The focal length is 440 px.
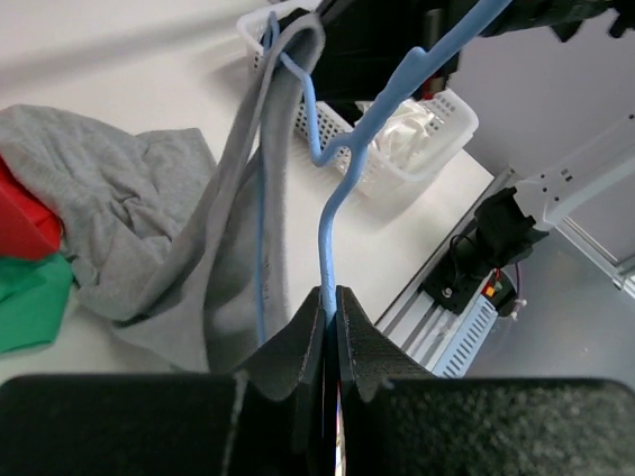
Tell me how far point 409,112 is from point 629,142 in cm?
30.2

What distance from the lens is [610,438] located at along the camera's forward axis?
0.029m

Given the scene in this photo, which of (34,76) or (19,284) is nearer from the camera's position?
(19,284)

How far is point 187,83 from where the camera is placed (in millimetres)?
665

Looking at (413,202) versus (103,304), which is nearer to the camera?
(103,304)

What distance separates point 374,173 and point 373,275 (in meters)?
0.141

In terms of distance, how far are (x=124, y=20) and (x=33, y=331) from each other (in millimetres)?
510

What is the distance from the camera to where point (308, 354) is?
0.283 ft

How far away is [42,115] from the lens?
48.6 cm

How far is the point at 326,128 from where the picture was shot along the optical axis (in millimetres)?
614

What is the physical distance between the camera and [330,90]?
25.3 cm

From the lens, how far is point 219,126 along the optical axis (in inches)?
25.32

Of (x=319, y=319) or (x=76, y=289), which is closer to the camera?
(x=319, y=319)

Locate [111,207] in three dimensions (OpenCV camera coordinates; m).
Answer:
(-0.220, -0.033, 0.480)

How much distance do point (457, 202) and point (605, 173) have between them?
0.952 feet

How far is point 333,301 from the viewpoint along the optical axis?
0.406 ft

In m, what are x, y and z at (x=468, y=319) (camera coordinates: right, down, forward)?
(0.215, 0.116, 0.619)
